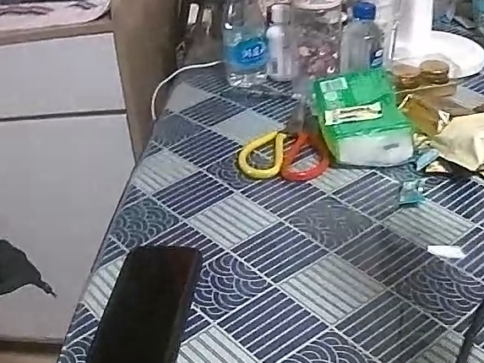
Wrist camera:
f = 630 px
Q: If the green tissue pack had been mistakenly moved to exactly where the black phone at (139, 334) is, which way would it need to go back in the image, right or left?
A: right
Q: Compared with the green tissue pack, which side edge of the frame is the black phone farther from, left or right?
A: right
Q: If this image were a map with north pointing down, which of the green tissue pack or the black phone would lie further north?
A: the black phone
